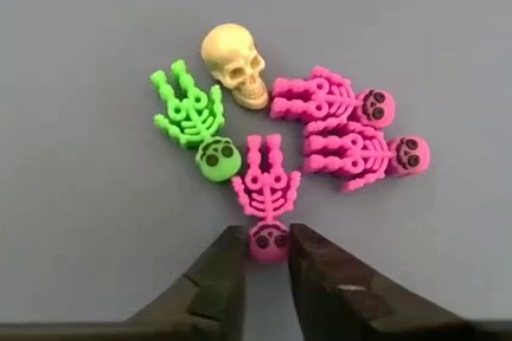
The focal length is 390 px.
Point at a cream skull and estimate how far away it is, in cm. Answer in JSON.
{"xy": [235, 51], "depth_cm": 10.4}
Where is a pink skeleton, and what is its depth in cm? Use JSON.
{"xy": [266, 193], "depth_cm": 10.8}
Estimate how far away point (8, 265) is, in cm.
10.6
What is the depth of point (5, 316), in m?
0.10
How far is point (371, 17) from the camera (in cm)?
12.3
